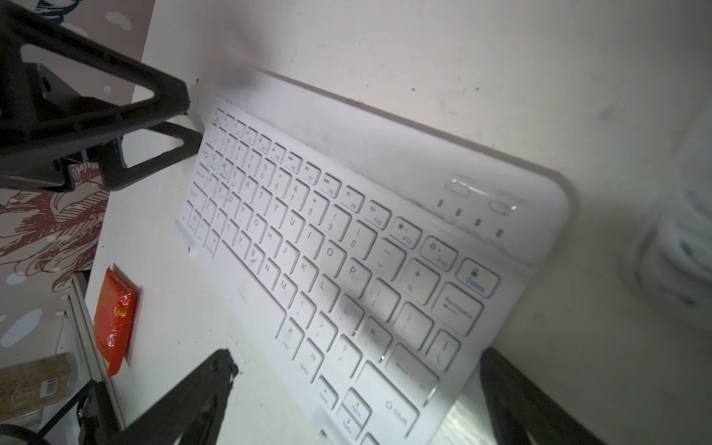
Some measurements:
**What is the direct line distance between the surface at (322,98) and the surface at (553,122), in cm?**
11.5

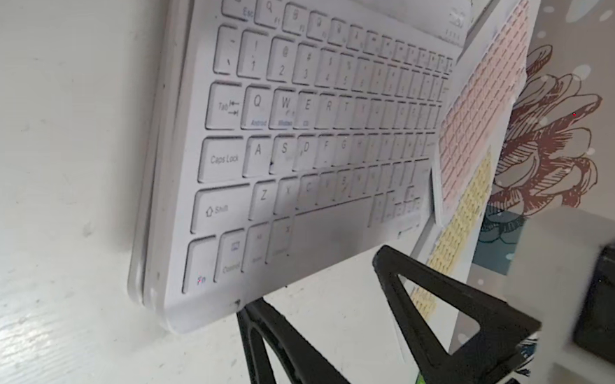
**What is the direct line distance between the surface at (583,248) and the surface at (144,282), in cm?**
13.2

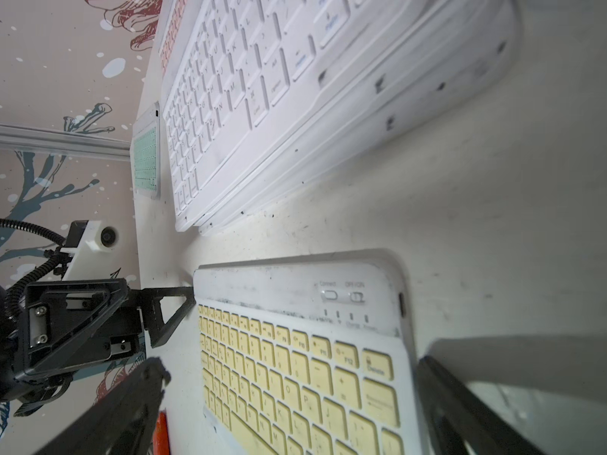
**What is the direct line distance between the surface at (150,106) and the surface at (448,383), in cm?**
52.8

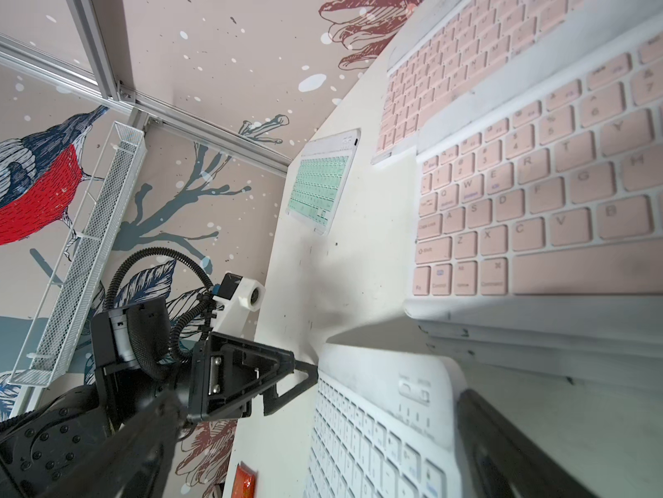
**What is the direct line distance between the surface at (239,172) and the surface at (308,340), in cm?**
50.2

